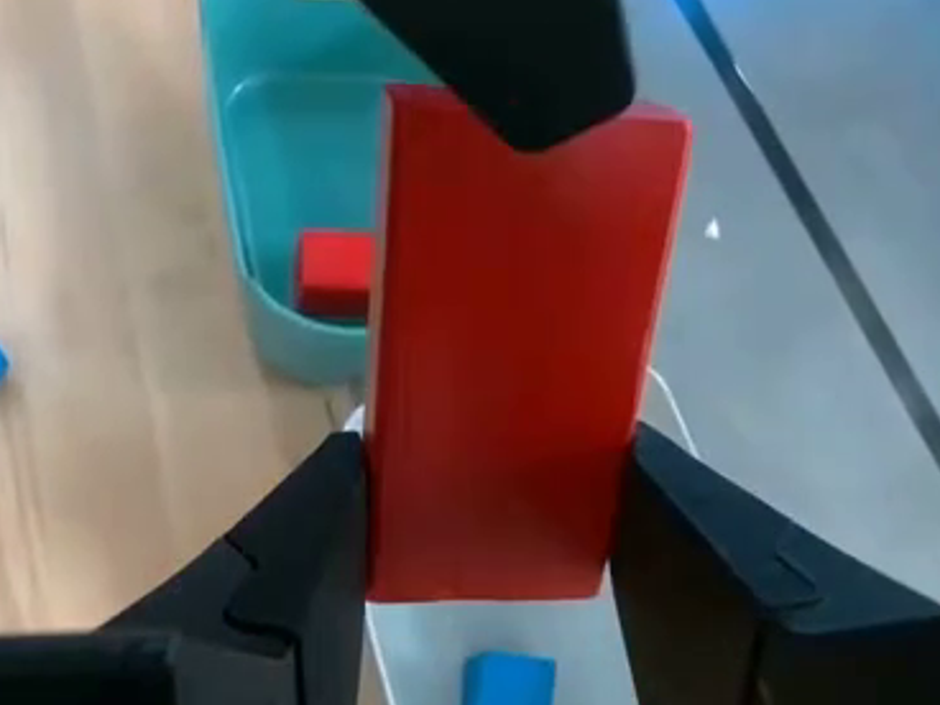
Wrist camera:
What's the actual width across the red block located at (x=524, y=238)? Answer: 30 millimetres
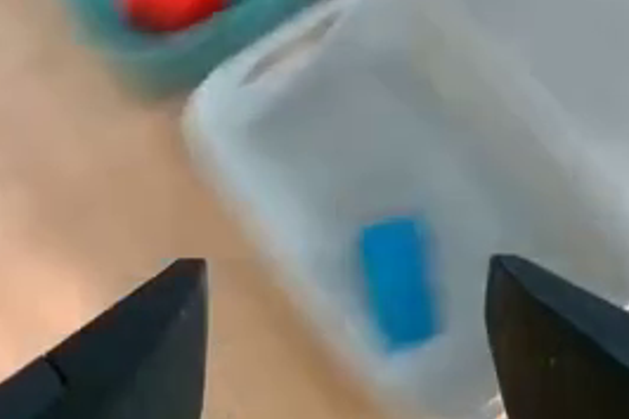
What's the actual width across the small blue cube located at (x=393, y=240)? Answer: 35 millimetres
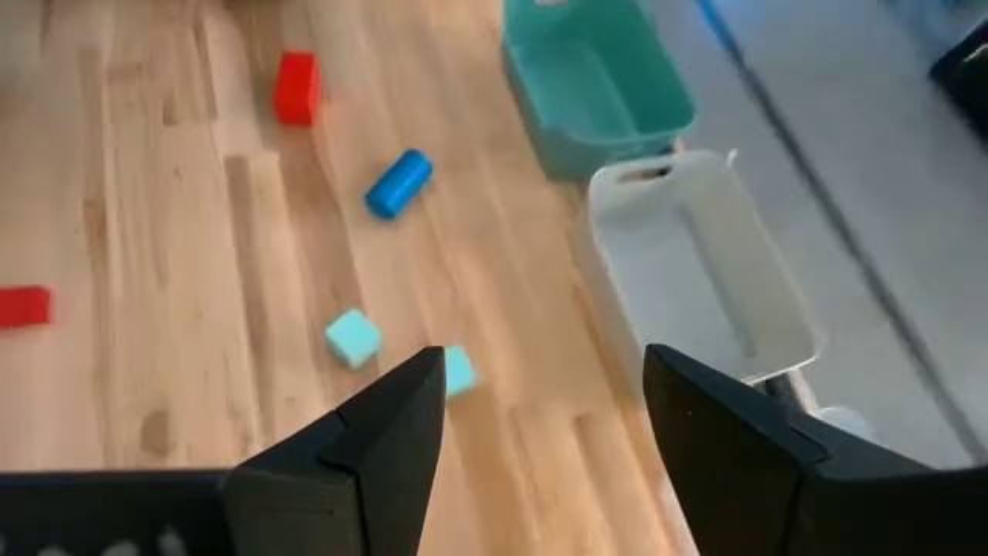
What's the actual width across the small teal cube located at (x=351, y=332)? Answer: 33 millimetres
